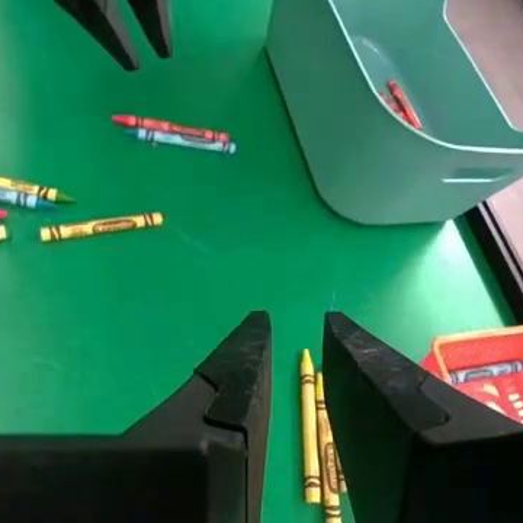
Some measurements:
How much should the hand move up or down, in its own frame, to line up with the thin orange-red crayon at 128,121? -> up 1.0 inches
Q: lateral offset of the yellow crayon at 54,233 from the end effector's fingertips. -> left 5.6 inches
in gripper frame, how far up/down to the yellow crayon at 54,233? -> down 1.4 inches
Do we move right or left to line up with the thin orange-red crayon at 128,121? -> left
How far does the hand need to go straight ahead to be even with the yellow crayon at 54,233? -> 7.5 inches
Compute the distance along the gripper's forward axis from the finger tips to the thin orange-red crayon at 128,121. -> 11.0 inches
